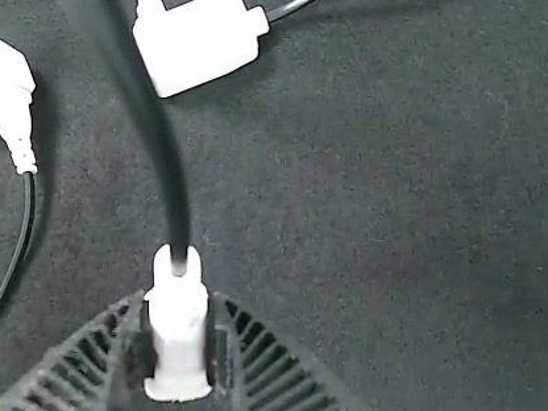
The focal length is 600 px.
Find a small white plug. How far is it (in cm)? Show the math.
Location: (178, 347)
Edges: (150, 322), (206, 322)
Span in pixels = 206 - 150 = 56 px
Physical span ≈ 1.2 cm
Distance from the camera = focal length * physical span / span in pixels = 600 * 1.2 / 56 = 12.9 cm
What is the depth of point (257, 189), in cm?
25.1
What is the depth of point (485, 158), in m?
0.239
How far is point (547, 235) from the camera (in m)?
0.228
